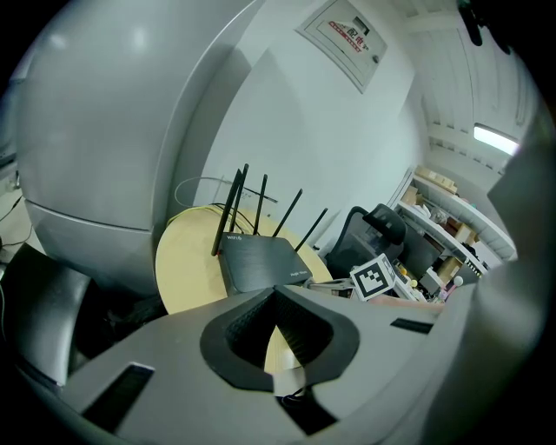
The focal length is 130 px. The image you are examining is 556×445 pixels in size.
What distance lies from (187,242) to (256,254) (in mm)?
182

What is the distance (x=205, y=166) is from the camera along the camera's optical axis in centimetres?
51.3

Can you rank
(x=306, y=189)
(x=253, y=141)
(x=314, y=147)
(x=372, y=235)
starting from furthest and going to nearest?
(x=372, y=235) > (x=306, y=189) > (x=314, y=147) > (x=253, y=141)

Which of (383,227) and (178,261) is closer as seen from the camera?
(178,261)

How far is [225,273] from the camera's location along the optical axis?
25.6 centimetres

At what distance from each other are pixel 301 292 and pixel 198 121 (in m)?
0.663

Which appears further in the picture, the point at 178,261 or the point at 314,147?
the point at 314,147

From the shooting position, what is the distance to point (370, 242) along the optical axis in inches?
33.52

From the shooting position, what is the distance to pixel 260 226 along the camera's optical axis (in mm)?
564

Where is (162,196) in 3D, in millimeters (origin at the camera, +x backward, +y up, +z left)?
(-512, 113, 557)

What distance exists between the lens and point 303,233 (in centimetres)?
93.7

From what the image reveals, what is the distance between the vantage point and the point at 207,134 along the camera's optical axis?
45.2 cm

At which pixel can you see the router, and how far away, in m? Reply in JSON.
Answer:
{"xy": [260, 260], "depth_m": 0.320}

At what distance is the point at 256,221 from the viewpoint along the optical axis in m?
0.391

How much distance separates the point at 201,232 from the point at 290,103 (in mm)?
631

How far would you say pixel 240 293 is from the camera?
220 millimetres

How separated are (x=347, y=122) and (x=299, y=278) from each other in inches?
32.25

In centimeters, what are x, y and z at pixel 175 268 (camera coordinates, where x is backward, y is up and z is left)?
(-22.2, -10.1, 20.8)
